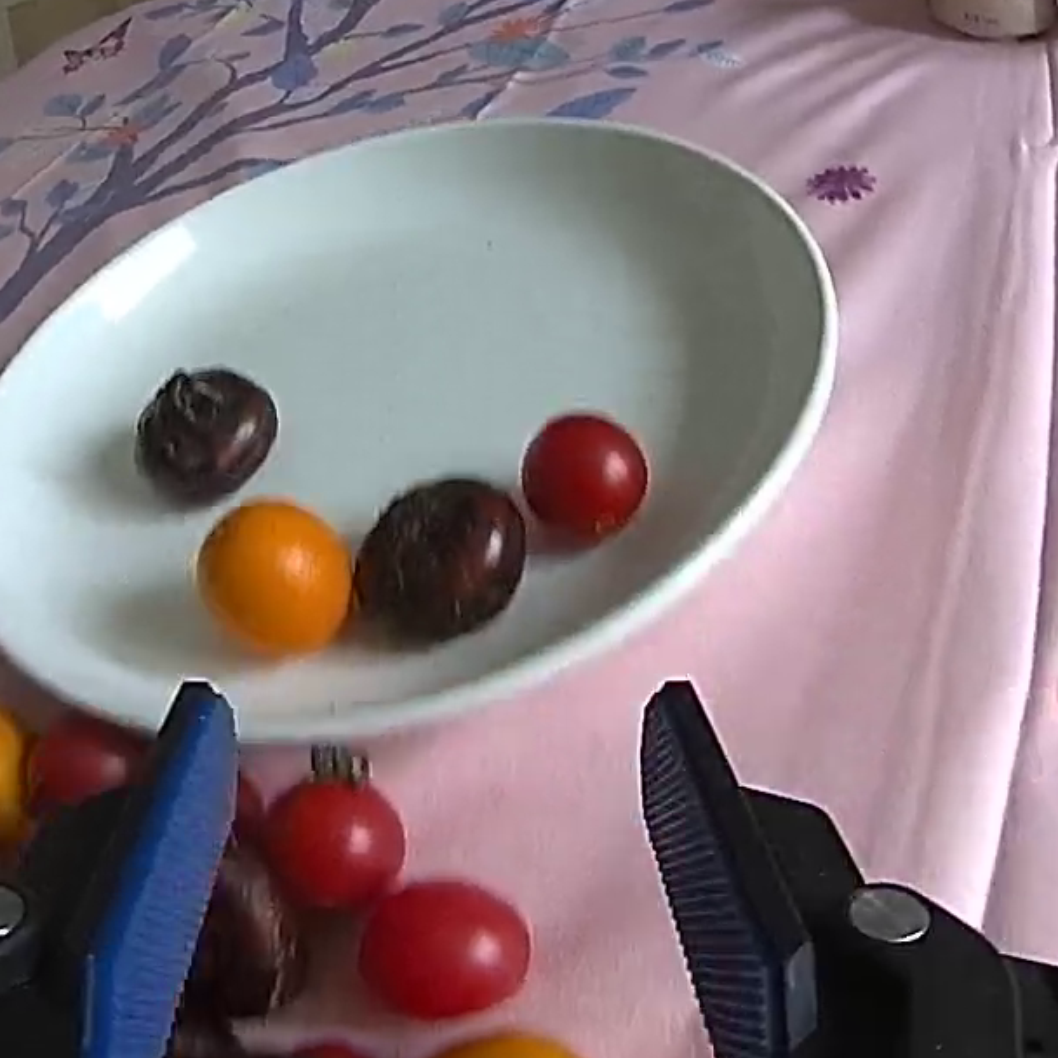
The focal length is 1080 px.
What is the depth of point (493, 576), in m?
0.24
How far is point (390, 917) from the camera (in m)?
0.18
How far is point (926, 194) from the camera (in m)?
0.35
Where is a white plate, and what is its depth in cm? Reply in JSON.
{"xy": [430, 294], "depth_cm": 36.1}
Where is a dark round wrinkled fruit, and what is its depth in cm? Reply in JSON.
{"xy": [439, 561], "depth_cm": 24.1}
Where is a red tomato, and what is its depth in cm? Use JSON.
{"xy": [439, 945], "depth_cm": 17.8}
